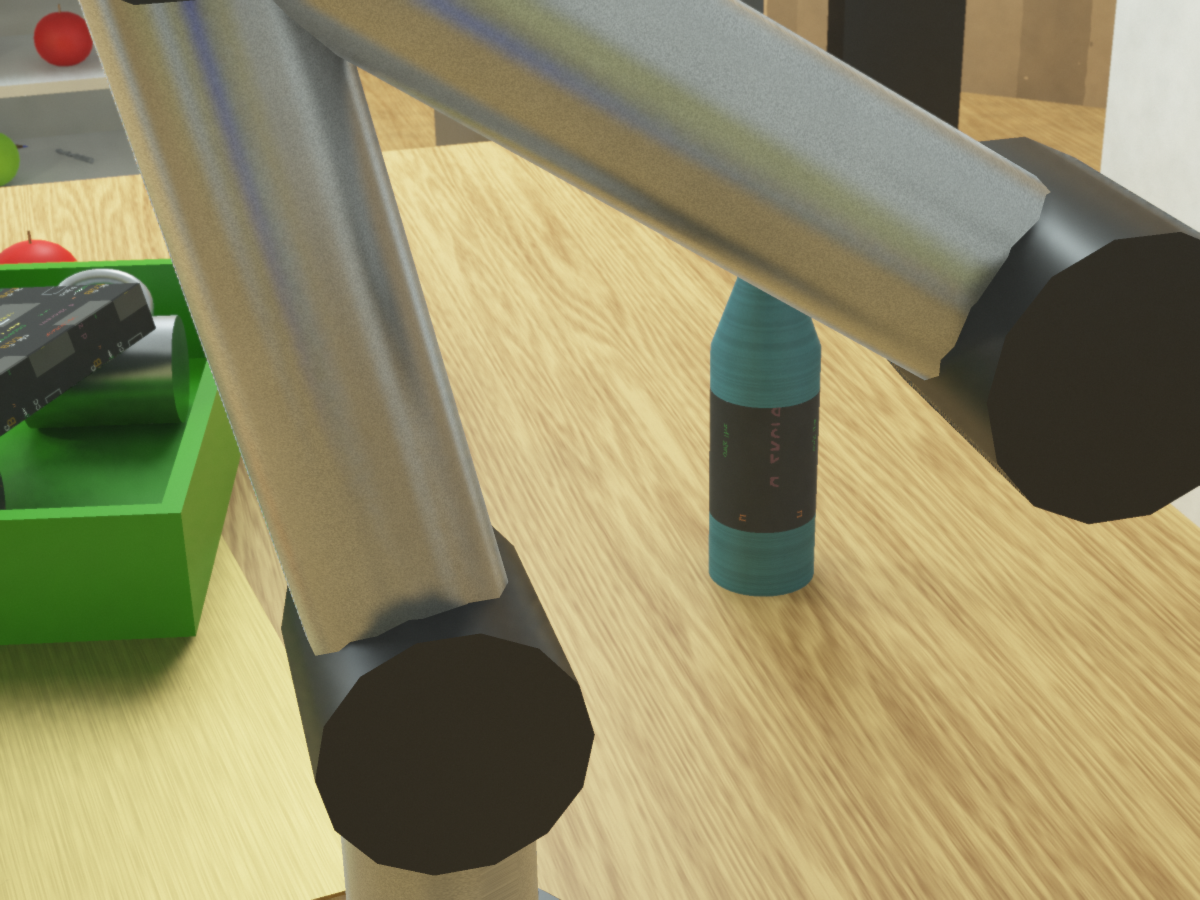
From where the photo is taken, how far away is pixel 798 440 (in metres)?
1.053

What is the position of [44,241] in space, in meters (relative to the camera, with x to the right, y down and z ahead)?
(-0.415, -0.156, 1.463)

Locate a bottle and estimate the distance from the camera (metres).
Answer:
[763, 445], 1.049 metres

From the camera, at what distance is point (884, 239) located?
0.585 m

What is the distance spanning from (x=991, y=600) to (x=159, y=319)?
22.32 inches

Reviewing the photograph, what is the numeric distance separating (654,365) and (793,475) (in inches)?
13.54

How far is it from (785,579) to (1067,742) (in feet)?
0.640

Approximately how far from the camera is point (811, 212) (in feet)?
1.903

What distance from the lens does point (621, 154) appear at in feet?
1.881

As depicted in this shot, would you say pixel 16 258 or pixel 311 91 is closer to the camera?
pixel 311 91

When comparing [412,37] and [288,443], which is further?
[288,443]

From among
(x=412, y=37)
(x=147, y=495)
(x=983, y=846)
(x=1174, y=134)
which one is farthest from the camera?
(x=1174, y=134)

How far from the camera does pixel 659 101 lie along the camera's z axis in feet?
1.854

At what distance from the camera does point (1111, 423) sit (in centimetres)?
59.6

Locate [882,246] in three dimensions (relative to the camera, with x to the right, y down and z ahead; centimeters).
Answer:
(8.4, -6.1, 58.5)

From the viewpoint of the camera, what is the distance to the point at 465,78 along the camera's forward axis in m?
0.564

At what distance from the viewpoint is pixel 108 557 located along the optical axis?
1032mm

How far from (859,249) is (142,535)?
0.555 m
